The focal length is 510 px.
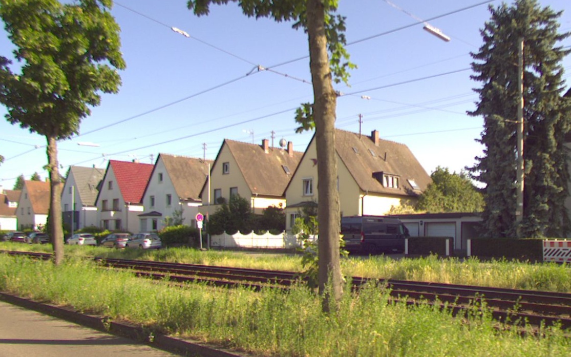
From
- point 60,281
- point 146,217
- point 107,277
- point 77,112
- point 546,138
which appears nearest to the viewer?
point 60,281

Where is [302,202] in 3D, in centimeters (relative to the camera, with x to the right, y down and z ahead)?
(159, 200, 4425)

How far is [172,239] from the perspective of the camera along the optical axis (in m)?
48.6

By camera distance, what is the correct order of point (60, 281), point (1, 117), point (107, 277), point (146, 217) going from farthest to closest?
point (146, 217)
point (1, 117)
point (107, 277)
point (60, 281)

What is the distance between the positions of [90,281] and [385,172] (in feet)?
115

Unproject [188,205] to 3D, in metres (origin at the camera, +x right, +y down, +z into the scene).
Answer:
(-10.94, 3.09, 60.75)

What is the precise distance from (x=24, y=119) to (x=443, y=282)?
12174 mm

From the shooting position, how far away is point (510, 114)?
25.1m

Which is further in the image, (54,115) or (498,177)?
(498,177)

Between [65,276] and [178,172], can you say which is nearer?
[65,276]

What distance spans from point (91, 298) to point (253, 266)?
1165cm

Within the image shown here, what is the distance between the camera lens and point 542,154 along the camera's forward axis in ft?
81.0

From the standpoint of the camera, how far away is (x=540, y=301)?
10698 millimetres

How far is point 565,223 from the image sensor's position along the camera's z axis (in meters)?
24.3

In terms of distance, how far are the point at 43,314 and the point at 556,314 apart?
9348mm

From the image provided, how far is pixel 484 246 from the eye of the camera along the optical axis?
2481 centimetres

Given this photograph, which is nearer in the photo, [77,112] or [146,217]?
[77,112]

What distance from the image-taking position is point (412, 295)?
11630 mm

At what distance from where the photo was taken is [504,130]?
2527cm

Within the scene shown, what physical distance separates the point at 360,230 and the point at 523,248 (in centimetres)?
1063

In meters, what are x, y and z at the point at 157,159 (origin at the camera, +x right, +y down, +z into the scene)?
(-14.95, -2.02, 64.12)

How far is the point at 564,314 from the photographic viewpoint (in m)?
8.84

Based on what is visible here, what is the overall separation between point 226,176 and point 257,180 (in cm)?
346
